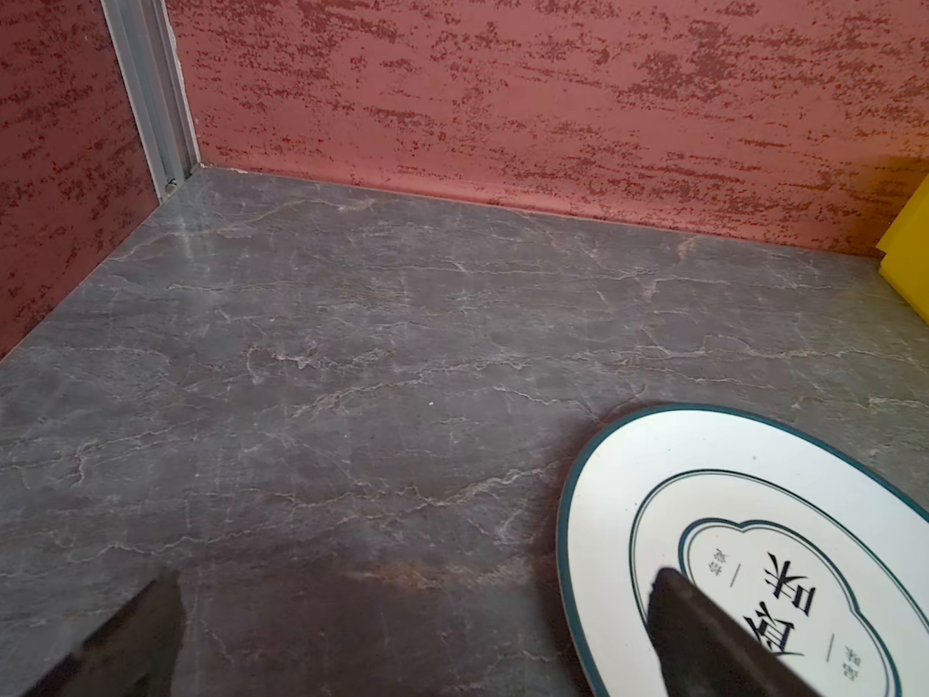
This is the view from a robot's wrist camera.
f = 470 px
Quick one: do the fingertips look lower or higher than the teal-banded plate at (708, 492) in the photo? lower
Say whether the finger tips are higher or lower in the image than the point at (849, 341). lower
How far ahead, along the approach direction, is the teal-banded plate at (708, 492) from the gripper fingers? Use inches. 4.2 in
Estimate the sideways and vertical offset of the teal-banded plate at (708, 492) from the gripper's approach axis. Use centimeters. 14.1 cm to the right and 8.2 cm down
